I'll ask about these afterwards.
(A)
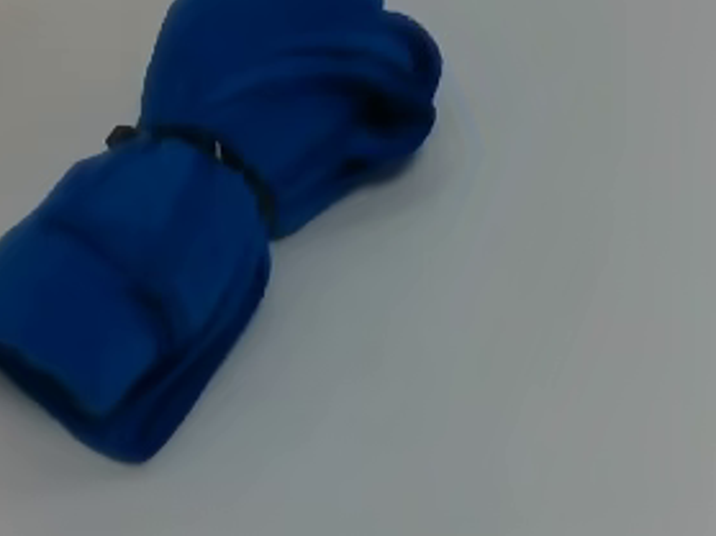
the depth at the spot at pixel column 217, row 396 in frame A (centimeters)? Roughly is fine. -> 42
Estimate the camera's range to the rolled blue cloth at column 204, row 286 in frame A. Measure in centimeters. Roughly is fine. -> 38
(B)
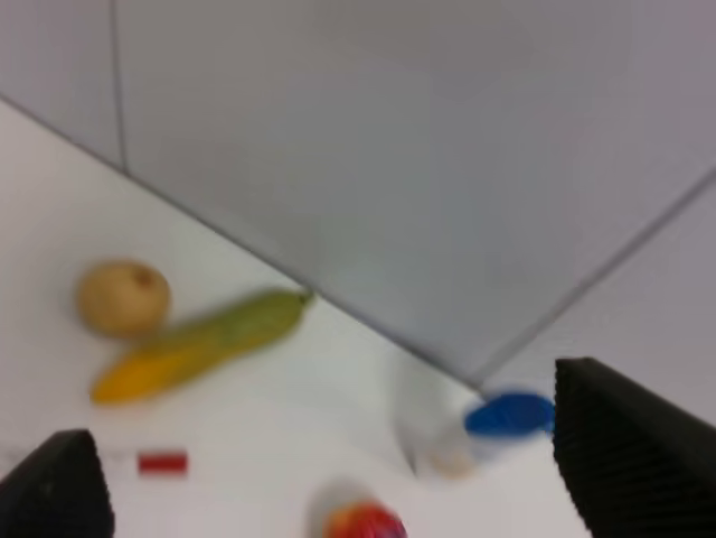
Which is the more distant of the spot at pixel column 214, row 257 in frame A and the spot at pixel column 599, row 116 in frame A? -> spot at pixel column 599, row 116 in frame A
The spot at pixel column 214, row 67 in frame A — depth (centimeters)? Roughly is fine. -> 41
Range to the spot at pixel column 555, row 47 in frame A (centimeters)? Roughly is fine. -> 47
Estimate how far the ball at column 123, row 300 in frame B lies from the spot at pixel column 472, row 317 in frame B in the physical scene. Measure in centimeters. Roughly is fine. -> 29
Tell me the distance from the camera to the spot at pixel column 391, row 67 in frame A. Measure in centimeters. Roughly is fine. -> 42
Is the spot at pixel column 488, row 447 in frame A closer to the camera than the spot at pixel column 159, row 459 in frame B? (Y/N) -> Y.
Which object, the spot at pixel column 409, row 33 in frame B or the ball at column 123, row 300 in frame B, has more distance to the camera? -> ball at column 123, row 300 in frame B
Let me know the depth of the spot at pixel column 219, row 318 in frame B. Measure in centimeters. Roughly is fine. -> 57
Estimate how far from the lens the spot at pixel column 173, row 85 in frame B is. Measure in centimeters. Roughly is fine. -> 54
